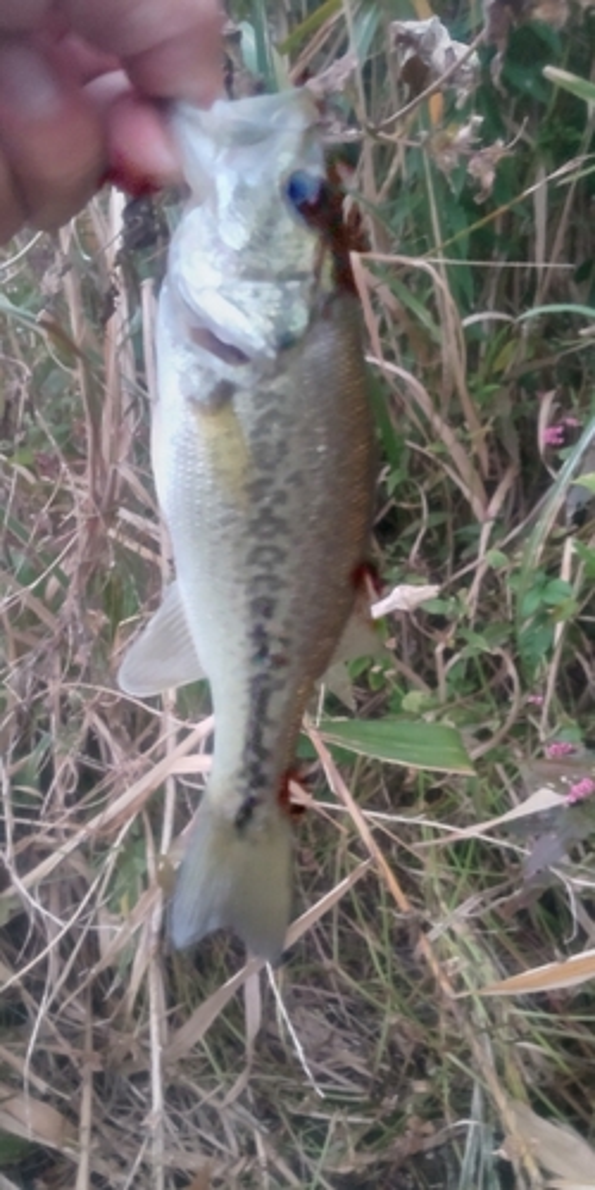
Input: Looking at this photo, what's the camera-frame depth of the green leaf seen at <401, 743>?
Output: 635mm.
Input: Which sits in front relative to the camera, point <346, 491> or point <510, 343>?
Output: Point <346, 491>.
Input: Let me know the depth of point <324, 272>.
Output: 492mm.
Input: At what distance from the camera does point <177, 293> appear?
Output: 494mm.
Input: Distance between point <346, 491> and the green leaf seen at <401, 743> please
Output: 164mm.
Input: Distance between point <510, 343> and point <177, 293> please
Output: 321mm.
